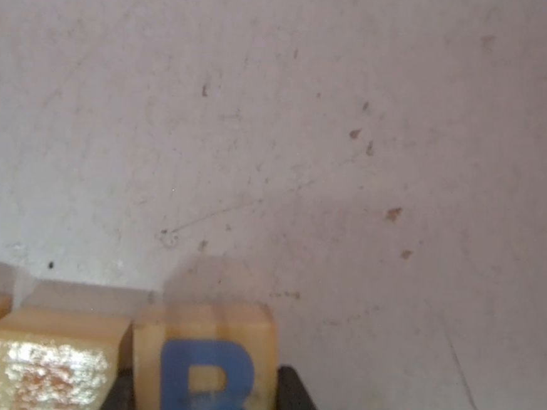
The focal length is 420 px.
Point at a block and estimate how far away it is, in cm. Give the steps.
Position in the image: (204, 349)
Edges: (135, 395), (275, 395)
Apparent size = 275 - 135 = 140 px
Real size ~ 2.9 cm
Depth = focal length * real size / apparent size = 420 * 2.9 / 140 = 8.7 cm
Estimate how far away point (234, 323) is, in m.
0.090
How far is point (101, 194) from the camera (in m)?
0.108
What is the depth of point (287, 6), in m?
0.106
